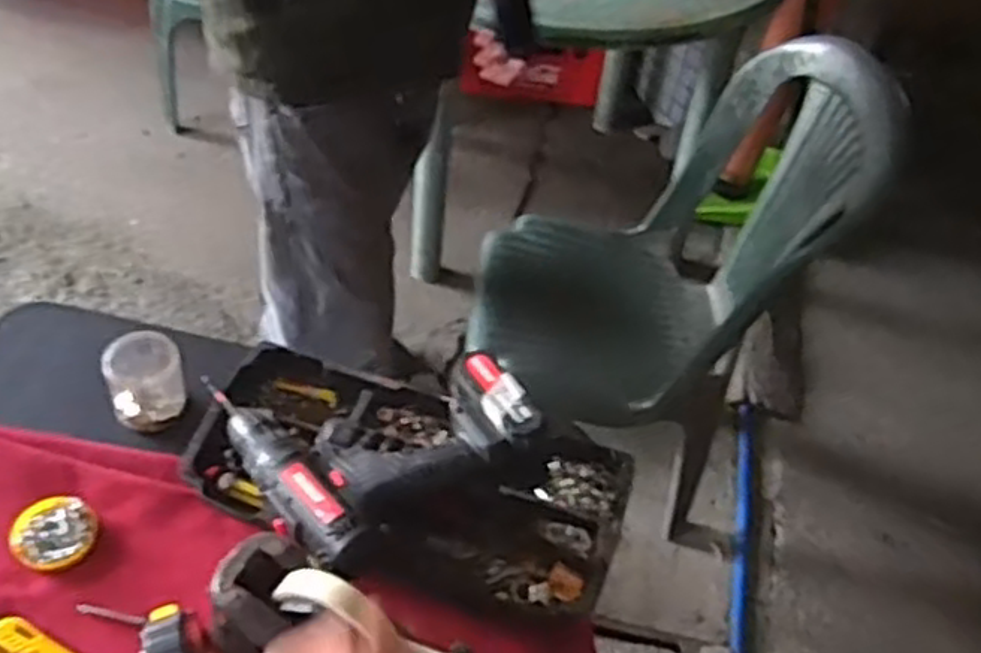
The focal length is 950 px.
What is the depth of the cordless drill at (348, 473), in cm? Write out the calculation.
Edge pixels: (238, 462), (550, 427)
Actual size ≈ 26.5 cm
Size in the image = √((550 − 238)² + (462 − 427)²) = 314 px
Distance = focal length × actual size / size in the image = 950 × 26.5 / 314 = 80.2 cm
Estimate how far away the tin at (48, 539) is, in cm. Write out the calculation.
Edge pixels: (8, 535), (99, 534)
Actual size ≈ 7.4 cm
Size in the image = √((99 − 8)² + (535 − 534)²) = 91 px
Distance = focal length × actual size / size in the image = 950 × 7.4 / 91 = 77.3 cm
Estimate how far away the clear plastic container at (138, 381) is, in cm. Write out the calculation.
Edge pixels: (144, 328), (144, 433)
Actual size ≈ 9.4 cm
Size in the image = 433 − 328 = 105 px
Distance = focal length × actual size / size in the image = 950 × 9.4 / 105 = 85.0 cm
